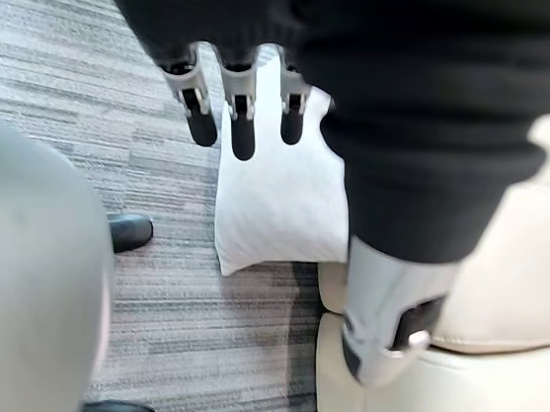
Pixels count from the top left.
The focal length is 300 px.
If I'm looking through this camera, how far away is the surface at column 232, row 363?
592 millimeters
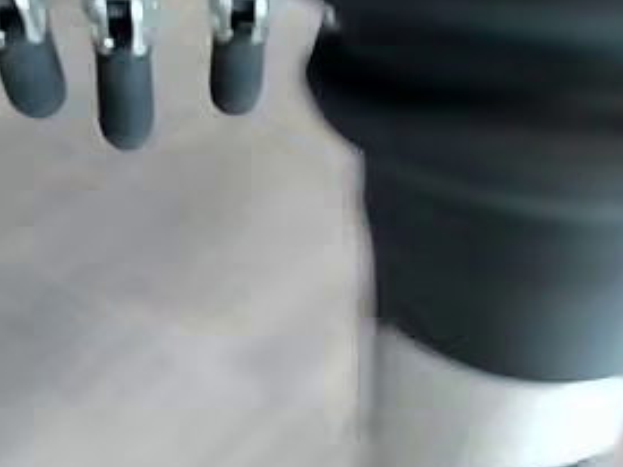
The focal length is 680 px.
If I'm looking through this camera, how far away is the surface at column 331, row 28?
69 millimeters
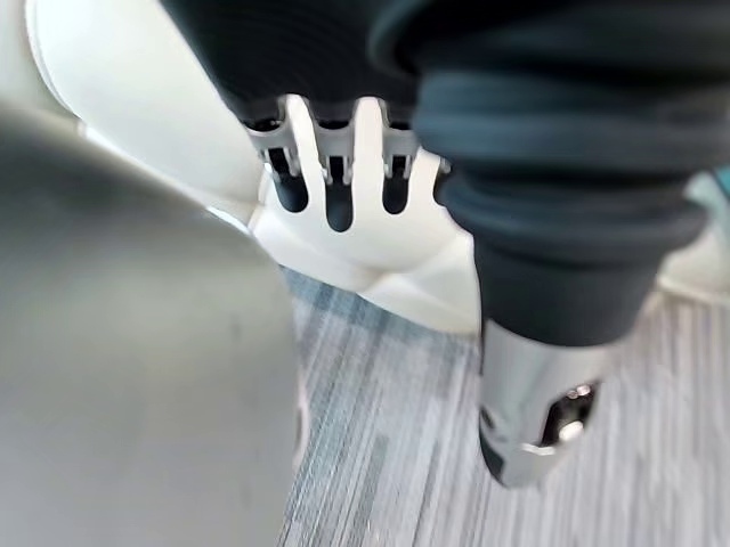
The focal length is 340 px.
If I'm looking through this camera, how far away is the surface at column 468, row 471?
680 millimeters
